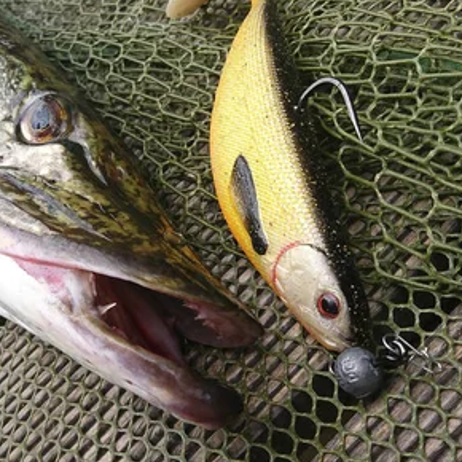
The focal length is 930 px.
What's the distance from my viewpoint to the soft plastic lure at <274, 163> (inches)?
Depth: 14.8 inches.
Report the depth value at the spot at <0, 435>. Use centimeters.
Approximately 43.1 centimeters.
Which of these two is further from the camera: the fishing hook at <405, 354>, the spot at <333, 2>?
The spot at <333, 2> is further away.
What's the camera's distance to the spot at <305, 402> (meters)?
Around 0.382 meters.
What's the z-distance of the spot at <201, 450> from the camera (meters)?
I'd estimate 0.384 meters.
